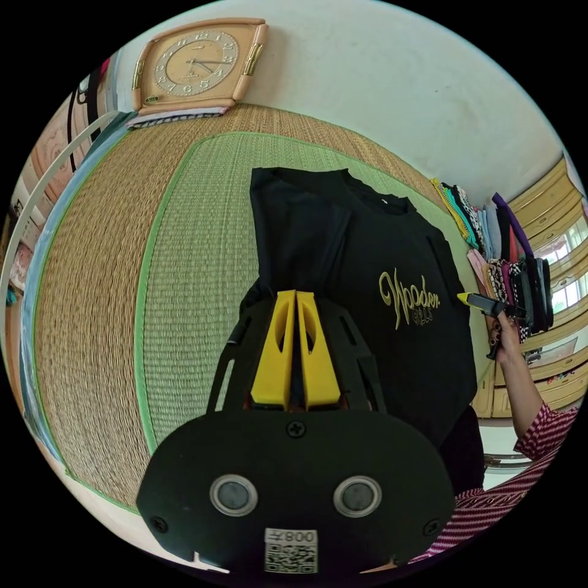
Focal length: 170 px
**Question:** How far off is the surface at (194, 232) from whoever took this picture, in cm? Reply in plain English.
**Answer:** The depth of the surface at (194, 232) is 19.8 cm.

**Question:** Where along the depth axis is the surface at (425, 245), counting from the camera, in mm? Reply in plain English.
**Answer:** Along the camera's viewing axis, the surface at (425, 245) is 353 mm out.

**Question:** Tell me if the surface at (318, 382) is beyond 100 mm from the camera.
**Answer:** Nope.

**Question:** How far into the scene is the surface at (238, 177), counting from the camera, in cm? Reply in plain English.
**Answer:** The distance from the camera to the surface at (238, 177) is 24.7 cm.

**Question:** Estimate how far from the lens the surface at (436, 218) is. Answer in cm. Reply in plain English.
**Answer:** From where the picture was taken, the surface at (436, 218) is about 50.8 cm away.

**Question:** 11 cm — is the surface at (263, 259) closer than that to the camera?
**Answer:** Nope.

